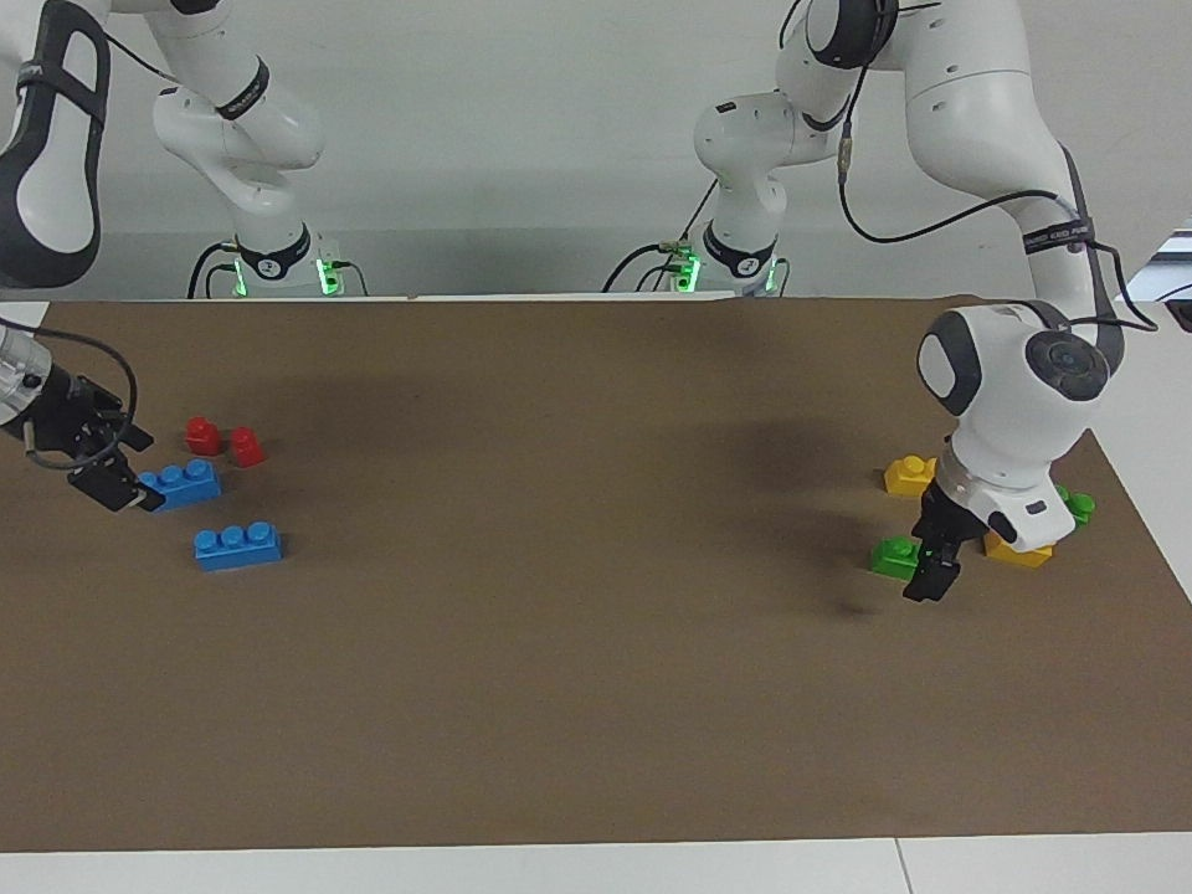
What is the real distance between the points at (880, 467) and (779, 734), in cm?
41.6
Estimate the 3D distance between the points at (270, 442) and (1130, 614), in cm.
113.7
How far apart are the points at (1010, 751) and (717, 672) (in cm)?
32.5
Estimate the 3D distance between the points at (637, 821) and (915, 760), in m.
0.32
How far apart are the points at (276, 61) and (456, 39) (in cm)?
36.6
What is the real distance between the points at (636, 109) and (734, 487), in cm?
100.4
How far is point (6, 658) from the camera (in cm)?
88.4
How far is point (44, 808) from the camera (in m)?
0.80
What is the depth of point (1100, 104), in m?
1.70
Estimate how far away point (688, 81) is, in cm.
161.8
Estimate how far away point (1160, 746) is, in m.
0.86
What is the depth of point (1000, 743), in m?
0.85
